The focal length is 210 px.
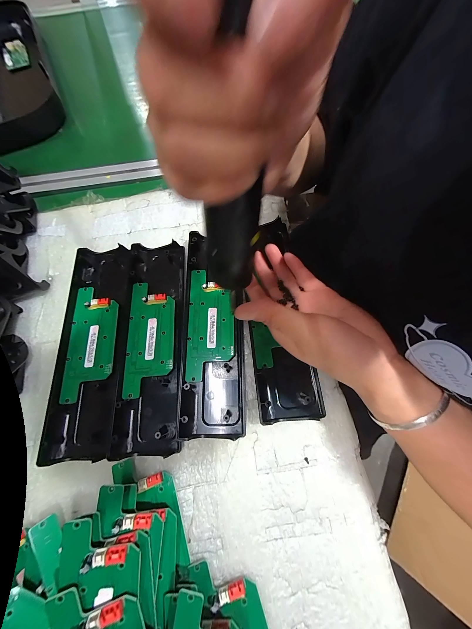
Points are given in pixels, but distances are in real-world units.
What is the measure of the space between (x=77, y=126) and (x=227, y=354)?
1.751ft

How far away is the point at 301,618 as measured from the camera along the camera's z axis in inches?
7.07

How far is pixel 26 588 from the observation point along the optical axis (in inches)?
6.95

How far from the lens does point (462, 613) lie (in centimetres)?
60.4

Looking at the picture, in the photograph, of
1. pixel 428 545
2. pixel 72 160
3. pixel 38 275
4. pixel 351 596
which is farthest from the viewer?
pixel 428 545

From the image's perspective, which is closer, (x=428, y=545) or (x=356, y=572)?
(x=356, y=572)

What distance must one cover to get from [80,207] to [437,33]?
0.417 meters

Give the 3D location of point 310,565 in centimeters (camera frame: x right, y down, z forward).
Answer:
(6.6, 22.3, 19.0)

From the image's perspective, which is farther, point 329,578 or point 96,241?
point 96,241

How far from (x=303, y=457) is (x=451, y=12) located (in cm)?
32.4

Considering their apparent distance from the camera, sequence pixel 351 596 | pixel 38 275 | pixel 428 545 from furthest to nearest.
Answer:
pixel 428 545, pixel 38 275, pixel 351 596

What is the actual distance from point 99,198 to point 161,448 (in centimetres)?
37.7

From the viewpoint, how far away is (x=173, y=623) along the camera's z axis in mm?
164

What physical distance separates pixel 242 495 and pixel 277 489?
0.035 metres

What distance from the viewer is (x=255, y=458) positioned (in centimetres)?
21.9

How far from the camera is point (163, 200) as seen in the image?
33.2 cm

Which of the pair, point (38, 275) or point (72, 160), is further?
point (72, 160)

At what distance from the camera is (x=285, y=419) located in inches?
8.76

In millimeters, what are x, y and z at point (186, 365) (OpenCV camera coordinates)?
(-55, 57, 240)

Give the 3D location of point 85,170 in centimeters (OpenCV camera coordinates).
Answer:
(-25.9, -24.8, 36.8)

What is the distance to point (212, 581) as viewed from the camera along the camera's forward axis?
18.9 centimetres

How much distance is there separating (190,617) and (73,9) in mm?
1191

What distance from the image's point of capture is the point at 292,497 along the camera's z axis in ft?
0.675
